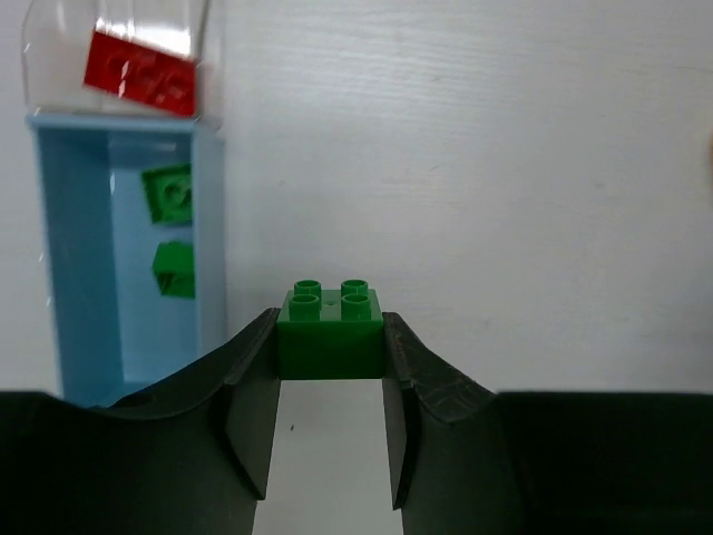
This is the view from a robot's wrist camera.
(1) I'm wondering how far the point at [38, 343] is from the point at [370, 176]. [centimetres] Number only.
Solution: 24.9
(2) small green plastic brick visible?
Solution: yes
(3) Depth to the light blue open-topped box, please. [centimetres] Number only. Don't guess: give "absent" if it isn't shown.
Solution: 23.8
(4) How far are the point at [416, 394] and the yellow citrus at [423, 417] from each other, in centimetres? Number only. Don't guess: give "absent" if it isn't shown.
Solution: absent
